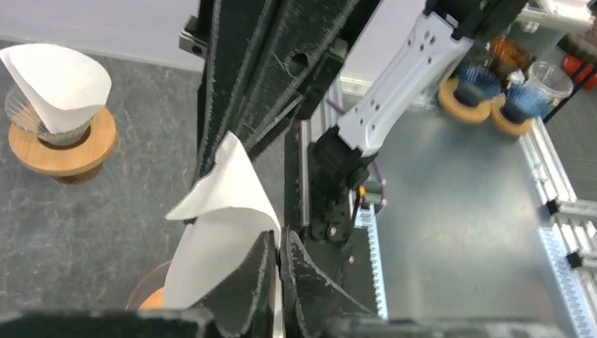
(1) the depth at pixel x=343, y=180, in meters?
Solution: 0.598
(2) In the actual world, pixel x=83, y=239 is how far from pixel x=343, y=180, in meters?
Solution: 0.386
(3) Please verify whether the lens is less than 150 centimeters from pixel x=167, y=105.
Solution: yes
